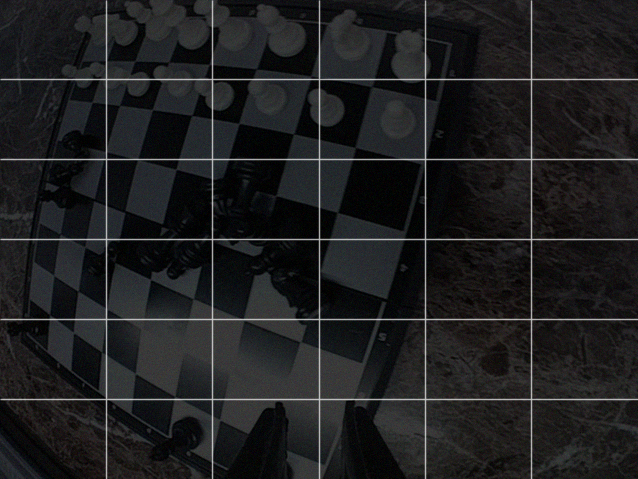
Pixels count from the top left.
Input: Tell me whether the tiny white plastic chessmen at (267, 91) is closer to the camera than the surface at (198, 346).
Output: yes
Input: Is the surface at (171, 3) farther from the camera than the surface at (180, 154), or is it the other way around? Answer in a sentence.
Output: The farther one is the surface at (180, 154).
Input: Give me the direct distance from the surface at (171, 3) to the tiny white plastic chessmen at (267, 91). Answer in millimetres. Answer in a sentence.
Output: It's about 75mm.
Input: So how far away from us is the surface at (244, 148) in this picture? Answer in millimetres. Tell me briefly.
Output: 188mm or so.
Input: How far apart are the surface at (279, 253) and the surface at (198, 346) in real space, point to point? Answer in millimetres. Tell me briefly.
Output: Around 74mm.
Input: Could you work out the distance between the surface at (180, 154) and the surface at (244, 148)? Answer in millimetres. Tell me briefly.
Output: 40mm
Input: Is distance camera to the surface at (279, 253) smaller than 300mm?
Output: yes
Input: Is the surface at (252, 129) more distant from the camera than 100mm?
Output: yes
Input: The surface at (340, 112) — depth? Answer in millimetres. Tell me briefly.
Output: Roughly 171mm from the viewpoint.
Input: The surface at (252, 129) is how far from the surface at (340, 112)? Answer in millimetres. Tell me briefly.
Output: approx 47mm
